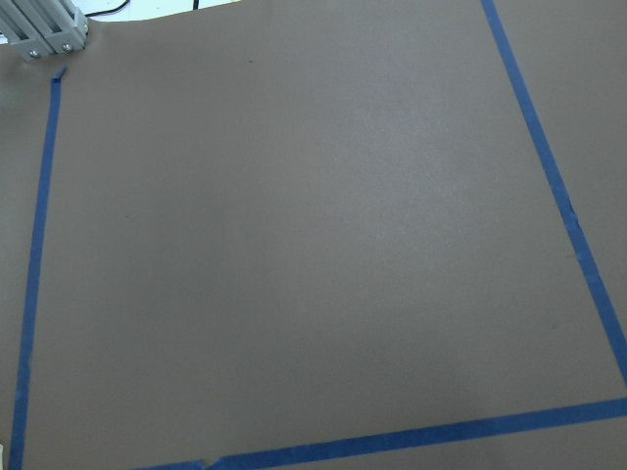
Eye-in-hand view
Question: Am I right that the surface at column 264, row 369 is closer to the camera than the surface at column 521, row 120, or not? True or false?
Answer: True.

Question: What is the depth value of the surface at column 176, row 43? Tell me briefly.
Answer: Somewhere near 42.8 cm.

Question: What is the depth value of the surface at column 217, row 313? Tell me briefly.
Answer: Roughly 32.0 cm.

Question: In this picture, how far from the camera is the surface at column 380, row 269? Tell me briefly.
Answer: The camera is 31.9 cm from the surface at column 380, row 269.

Question: Could you work out the distance between the surface at column 217, row 313 and the surface at column 521, row 120? Tell me briefly.
Answer: 27.2 cm or so.

Question: how far is the surface at column 264, row 369 from the surface at column 176, row 43 in real life
Tell me briefly.
Answer: Straight line: 31.4 cm.

